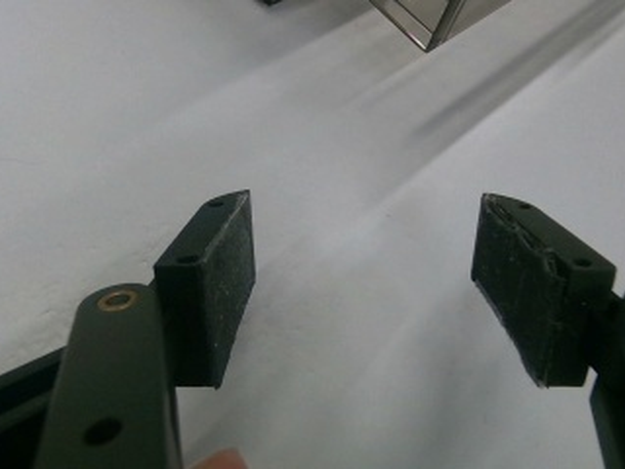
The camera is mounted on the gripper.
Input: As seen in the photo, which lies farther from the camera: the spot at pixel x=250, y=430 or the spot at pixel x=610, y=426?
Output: The spot at pixel x=250, y=430 is deeper.
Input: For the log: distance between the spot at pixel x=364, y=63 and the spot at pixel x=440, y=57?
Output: Roughly 33 millimetres.
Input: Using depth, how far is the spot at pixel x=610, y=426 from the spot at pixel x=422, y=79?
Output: About 136 millimetres.
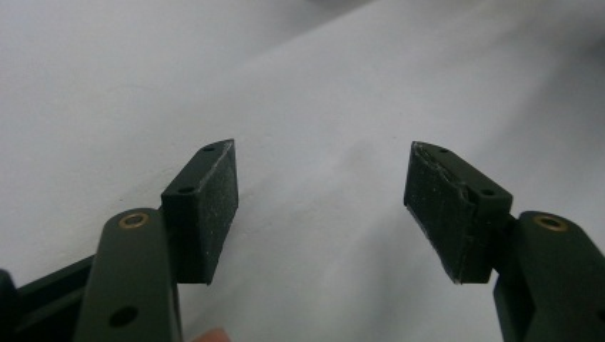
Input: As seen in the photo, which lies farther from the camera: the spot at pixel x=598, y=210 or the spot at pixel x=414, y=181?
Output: The spot at pixel x=598, y=210 is deeper.
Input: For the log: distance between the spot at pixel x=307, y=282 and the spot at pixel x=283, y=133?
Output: Roughly 63 millimetres.
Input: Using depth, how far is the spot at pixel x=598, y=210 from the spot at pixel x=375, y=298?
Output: About 114 millimetres.
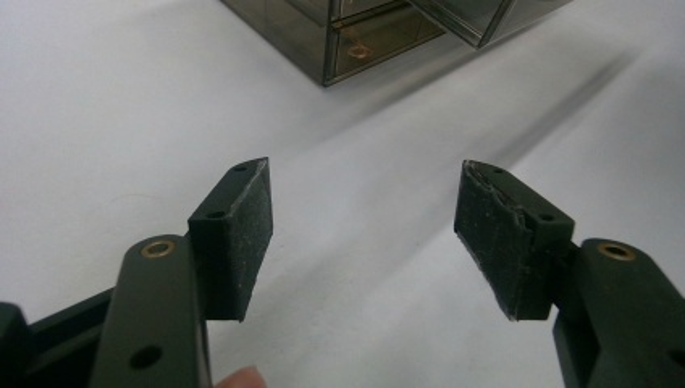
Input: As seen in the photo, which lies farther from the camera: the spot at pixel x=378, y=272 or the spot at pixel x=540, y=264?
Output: The spot at pixel x=378, y=272 is deeper.
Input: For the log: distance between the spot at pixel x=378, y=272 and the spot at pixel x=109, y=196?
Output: Roughly 115 millimetres.
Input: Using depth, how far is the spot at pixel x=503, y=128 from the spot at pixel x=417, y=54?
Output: About 77 millimetres.
